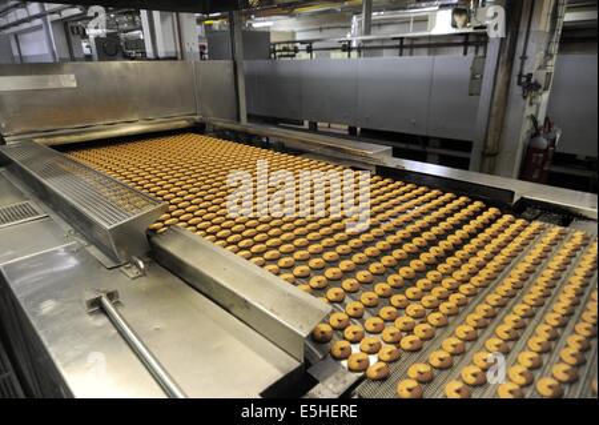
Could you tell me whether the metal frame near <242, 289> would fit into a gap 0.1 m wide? No.
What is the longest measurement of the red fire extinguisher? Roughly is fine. close to 0.5 m
